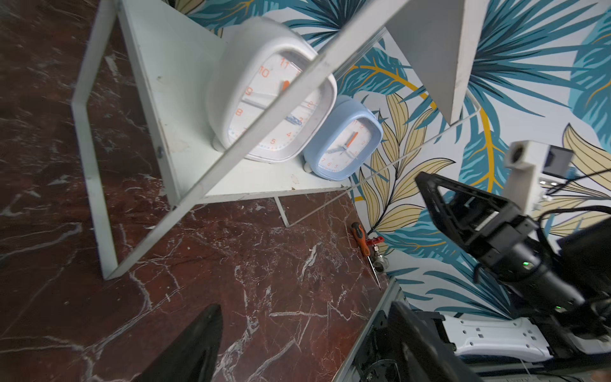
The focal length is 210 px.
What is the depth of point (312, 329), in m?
0.377
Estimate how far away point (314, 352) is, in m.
0.358
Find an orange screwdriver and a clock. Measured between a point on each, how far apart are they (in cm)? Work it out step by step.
Orange screwdriver: at (357, 228), depth ≈ 65.9 cm
Clock: at (347, 139), depth ≈ 25.5 cm
Difference across the image ≈ 20.1 cm
Depth difference = 65.9 - 25.5 = 40.4 cm
Straight-line distance = sqrt(difference across the image^2 + depth difference^2) = sqrt(20.1^2 + 40.4^2) = 45.1 cm
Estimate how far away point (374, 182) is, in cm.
79.2
